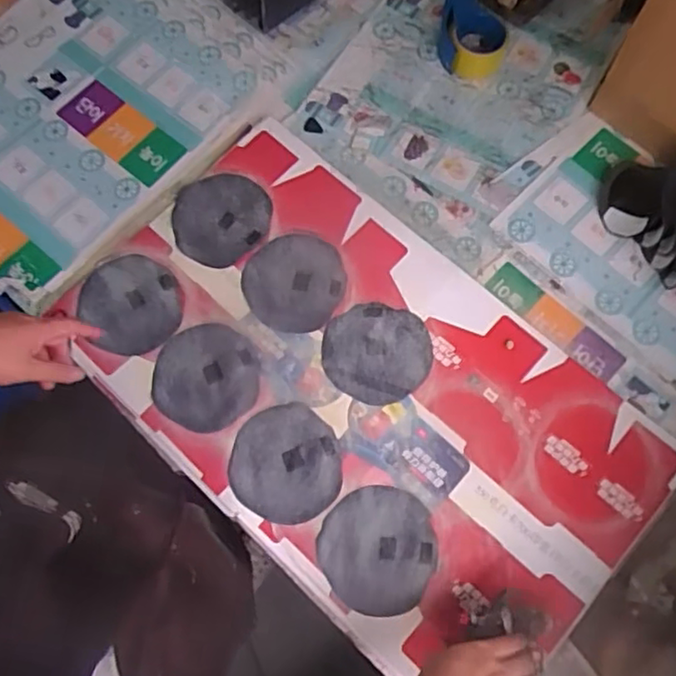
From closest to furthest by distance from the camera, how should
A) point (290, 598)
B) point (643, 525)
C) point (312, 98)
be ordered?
point (643, 525) < point (312, 98) < point (290, 598)

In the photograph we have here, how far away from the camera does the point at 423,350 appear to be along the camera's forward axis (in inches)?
35.85

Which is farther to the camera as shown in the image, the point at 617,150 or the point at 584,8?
the point at 584,8

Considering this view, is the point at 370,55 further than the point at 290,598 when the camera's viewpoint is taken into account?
No

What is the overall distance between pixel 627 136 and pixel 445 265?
1.165 ft

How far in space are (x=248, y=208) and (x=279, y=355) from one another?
0.24 m

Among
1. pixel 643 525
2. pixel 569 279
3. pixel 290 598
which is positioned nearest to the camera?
pixel 643 525

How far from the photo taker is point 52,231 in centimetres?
99.0

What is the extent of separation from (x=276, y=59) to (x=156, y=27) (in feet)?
0.75

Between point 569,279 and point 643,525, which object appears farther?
point 569,279

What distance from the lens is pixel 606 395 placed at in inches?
34.51

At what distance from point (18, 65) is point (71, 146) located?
0.21m

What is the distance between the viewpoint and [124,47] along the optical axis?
113.2cm

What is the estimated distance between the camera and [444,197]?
994 mm

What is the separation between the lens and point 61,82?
1.11 meters

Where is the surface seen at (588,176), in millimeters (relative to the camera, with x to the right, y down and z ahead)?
(387, -249, 1006)

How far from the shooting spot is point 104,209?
99.9 centimetres

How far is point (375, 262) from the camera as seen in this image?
956 mm

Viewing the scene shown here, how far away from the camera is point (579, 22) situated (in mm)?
1111

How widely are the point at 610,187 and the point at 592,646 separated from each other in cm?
64.2

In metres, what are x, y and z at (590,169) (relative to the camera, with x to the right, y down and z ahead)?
(0.393, -0.262, 1.012)

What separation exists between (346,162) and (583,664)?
2.517 feet

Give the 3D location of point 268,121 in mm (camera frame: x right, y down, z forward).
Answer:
(-111, -346, 1040)
